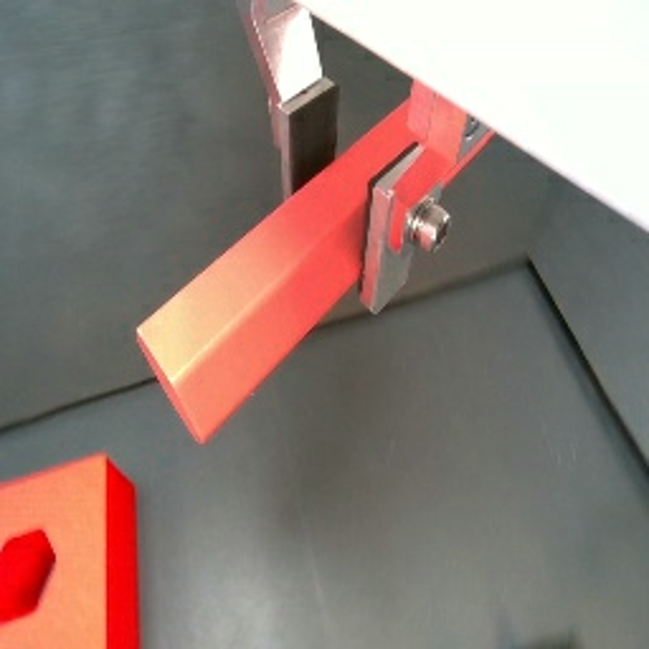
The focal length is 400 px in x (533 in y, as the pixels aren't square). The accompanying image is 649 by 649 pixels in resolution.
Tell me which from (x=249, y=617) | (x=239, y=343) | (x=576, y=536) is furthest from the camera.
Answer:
(x=576, y=536)

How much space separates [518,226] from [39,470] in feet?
1.368

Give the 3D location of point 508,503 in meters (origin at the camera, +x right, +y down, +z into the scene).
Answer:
(0.138, 0.095, 0.283)

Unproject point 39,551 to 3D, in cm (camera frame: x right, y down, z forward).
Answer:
(-17.0, 10.3, 24.1)

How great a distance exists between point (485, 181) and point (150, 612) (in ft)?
1.155

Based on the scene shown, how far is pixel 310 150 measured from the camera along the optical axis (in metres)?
0.150

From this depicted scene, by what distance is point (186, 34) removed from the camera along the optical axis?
0.882 ft

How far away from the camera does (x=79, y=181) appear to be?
272 millimetres

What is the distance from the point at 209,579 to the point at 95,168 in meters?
0.223

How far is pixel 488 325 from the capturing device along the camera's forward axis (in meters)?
0.345

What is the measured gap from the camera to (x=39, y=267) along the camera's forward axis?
277 mm

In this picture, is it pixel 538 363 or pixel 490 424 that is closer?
pixel 490 424

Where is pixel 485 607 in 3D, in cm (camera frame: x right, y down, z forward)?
(11.0, 13.7, 25.6)

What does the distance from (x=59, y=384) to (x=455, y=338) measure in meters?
0.315

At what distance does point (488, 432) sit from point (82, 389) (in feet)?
1.022

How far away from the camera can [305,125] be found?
14.3 centimetres

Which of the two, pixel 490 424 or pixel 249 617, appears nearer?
pixel 249 617

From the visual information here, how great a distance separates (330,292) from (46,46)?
24.4 cm

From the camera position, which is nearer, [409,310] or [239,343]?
[239,343]

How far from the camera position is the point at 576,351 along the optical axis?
0.335 metres

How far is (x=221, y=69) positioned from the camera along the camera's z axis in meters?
0.278

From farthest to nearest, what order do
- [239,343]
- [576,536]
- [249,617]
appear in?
[576,536], [249,617], [239,343]

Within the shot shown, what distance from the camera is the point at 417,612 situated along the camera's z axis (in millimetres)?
254
